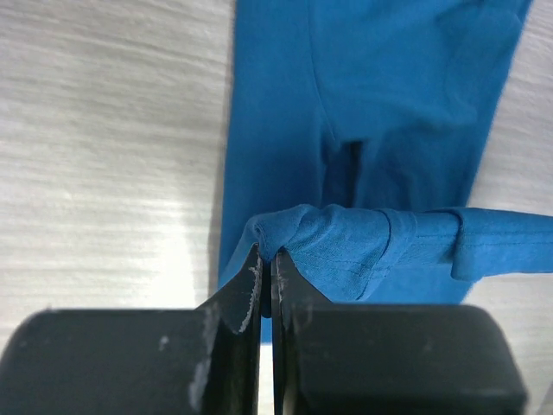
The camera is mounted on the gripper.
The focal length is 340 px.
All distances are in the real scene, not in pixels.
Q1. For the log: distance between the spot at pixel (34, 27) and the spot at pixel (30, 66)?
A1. 2.0 cm or so.

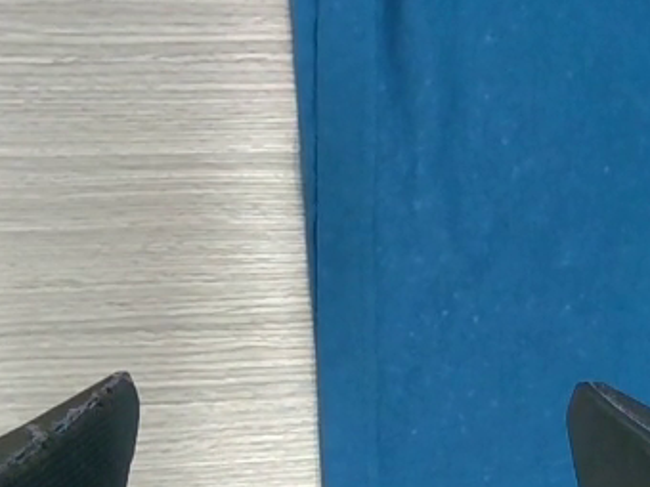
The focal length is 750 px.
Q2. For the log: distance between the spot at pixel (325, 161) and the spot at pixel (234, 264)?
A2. 5.7 cm or so.

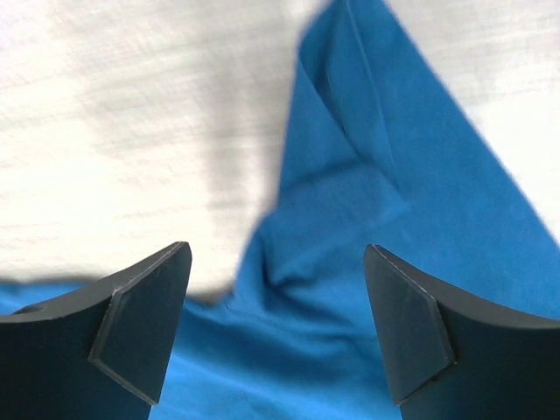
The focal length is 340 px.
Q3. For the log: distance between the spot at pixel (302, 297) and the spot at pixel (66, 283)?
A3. 16.7 cm or so.

